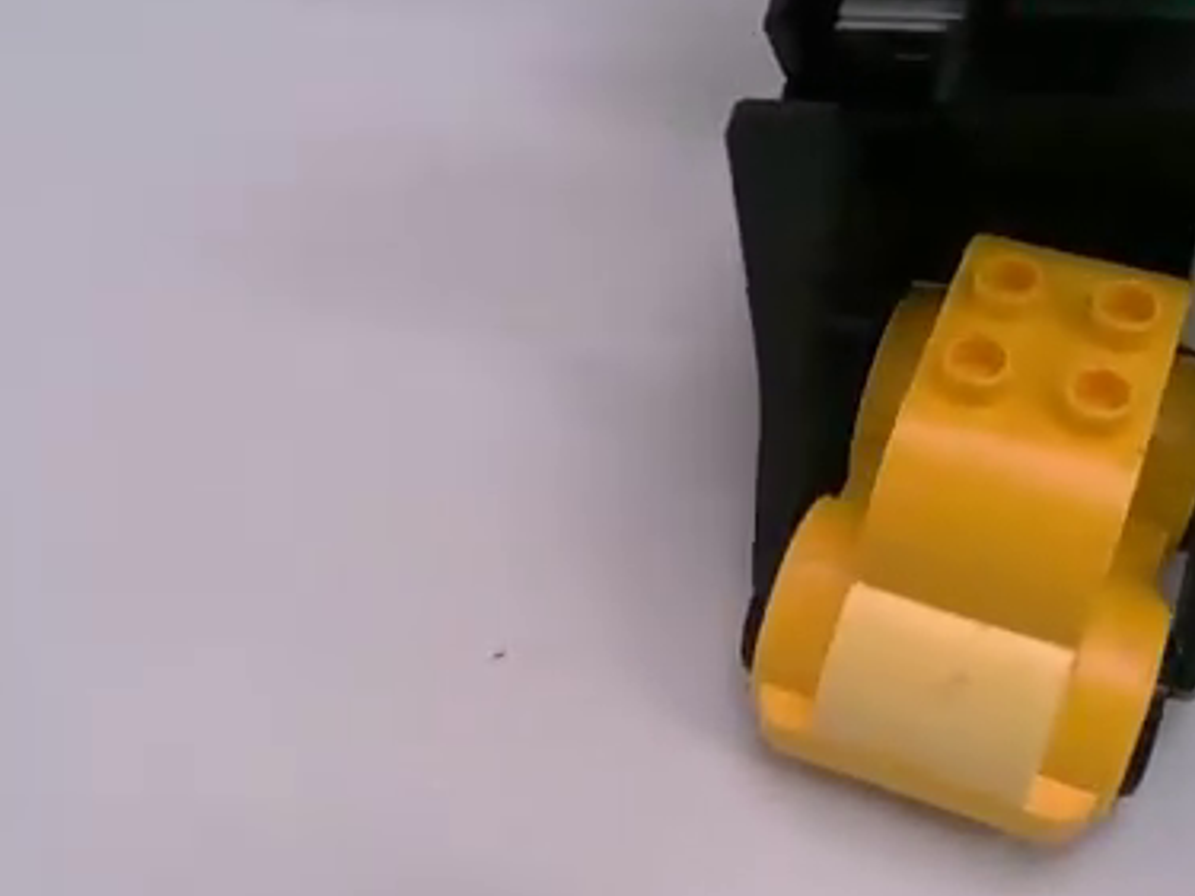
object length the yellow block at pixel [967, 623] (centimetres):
8.0
